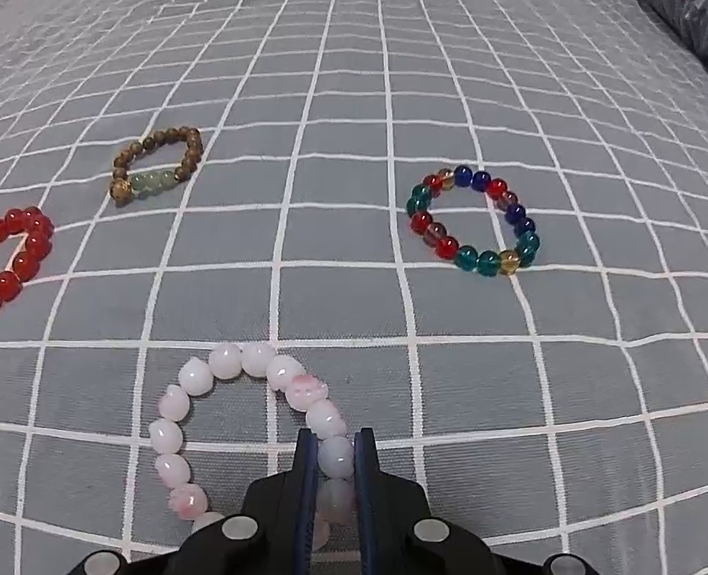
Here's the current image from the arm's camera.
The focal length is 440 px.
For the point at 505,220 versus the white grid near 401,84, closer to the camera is the point at 505,220.
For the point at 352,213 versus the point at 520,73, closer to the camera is the point at 352,213.
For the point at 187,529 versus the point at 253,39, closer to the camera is the point at 187,529.
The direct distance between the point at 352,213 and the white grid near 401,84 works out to 14 centimeters.
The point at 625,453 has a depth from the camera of 14 centimeters.
